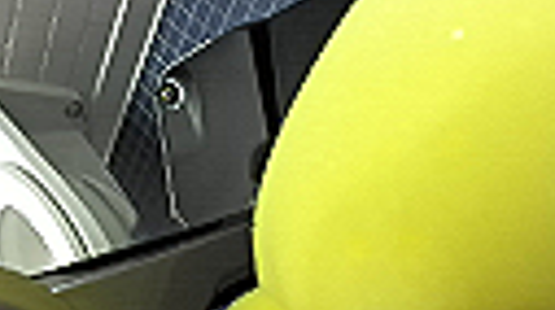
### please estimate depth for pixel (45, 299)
13.3 cm

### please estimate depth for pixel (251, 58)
56.9 cm

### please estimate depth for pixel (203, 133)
62.9 cm

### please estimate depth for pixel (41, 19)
90.2 cm

